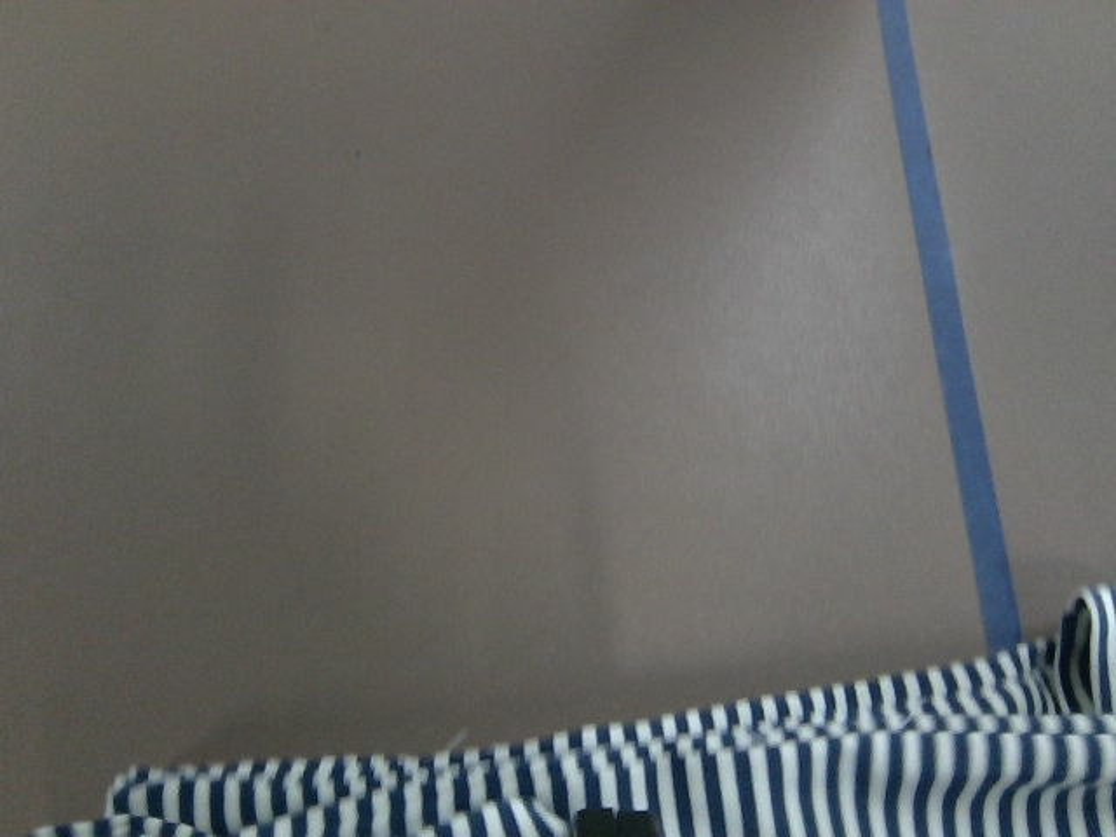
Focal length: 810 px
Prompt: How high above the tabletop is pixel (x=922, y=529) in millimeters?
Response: Around 0 mm

